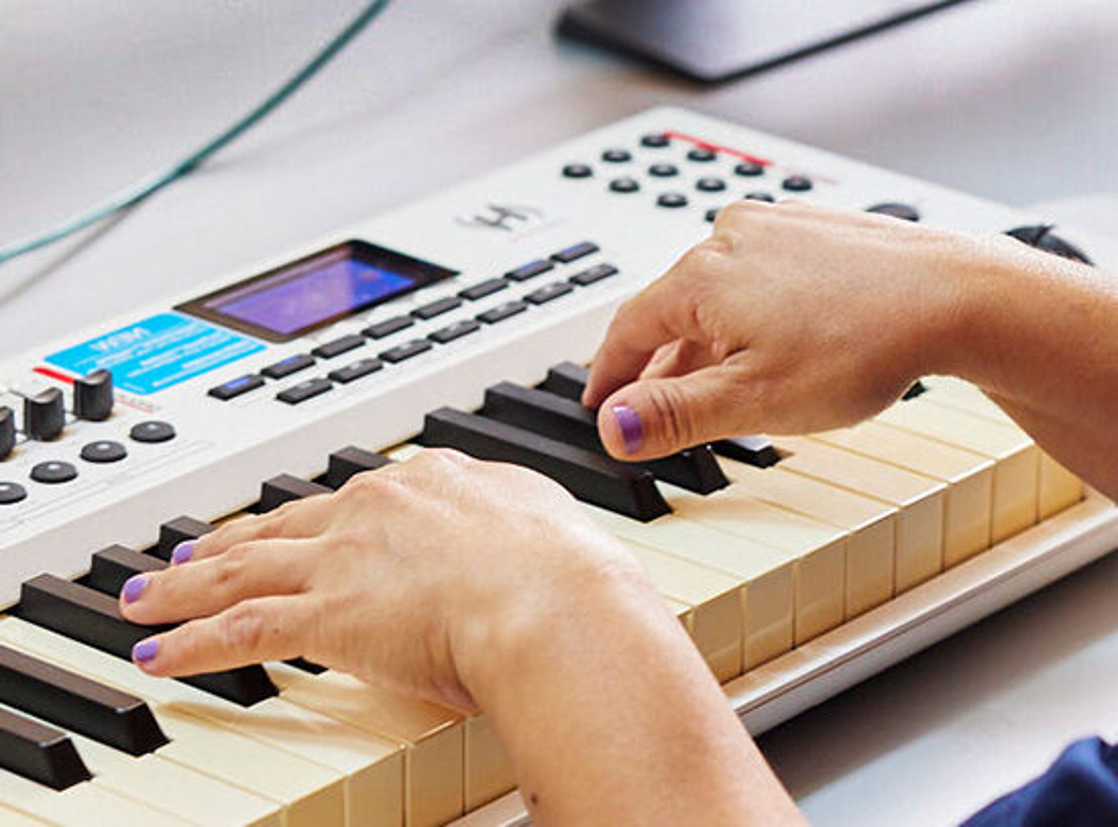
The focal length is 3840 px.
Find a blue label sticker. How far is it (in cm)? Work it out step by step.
Pixel: (157, 353)
Edges: (47, 361), (259, 343)
Apparent size = sqrt((259 - 47)**2 + (361 - 343)**2) = 213 px
Actual size ~ 6.8 cm
Depth = focal length * actual size / apparent size = 3840 * 6.8 / 213 = 122.6 cm
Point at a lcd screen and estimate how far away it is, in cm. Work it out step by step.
Pixel: (316, 290)
Edges: (180, 308), (453, 271)
Apparent size = sqrt((453 - 180)**2 + (308 - 271)**2) = 275 px
Actual size ~ 9.2 cm
Depth = focal length * actual size / apparent size = 3840 * 9.2 / 275 = 128.5 cm
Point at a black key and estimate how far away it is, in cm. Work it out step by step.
Pixel: (123, 634)
Edges: (23, 589), (269, 697)
Apparent size = sqrt((269 - 23)**2 + (697 - 589)**2) = 269 px
Actual size ~ 7.6 cm
Depth = focal length * actual size / apparent size = 3840 * 7.6 / 269 = 108.5 cm
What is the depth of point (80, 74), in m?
1.411
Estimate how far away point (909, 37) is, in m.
1.671
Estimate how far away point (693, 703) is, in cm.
99.3
